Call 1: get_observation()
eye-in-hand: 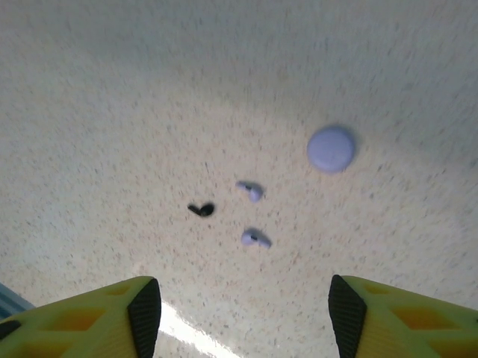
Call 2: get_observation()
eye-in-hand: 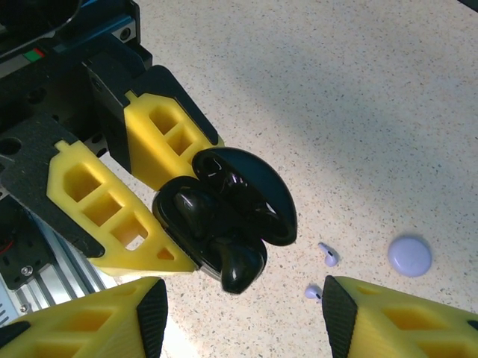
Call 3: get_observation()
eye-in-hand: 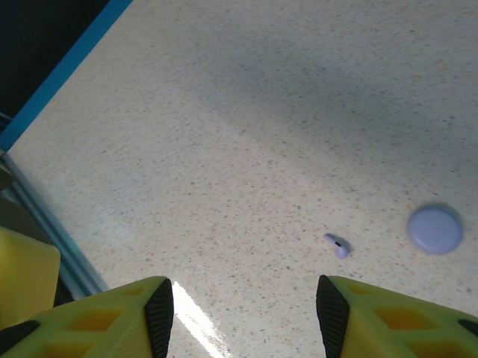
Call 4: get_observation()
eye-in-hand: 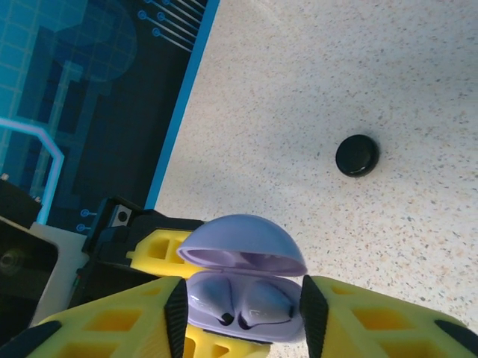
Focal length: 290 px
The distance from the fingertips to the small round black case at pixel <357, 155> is 27.2 centimeters.
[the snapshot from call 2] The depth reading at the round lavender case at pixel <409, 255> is 35.6 centimeters.
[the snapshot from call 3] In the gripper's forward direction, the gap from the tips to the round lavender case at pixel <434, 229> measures 17.7 centimeters.
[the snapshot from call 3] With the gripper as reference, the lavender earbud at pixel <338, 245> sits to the right.
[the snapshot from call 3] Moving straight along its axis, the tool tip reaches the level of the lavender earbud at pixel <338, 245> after 19.3 centimeters.
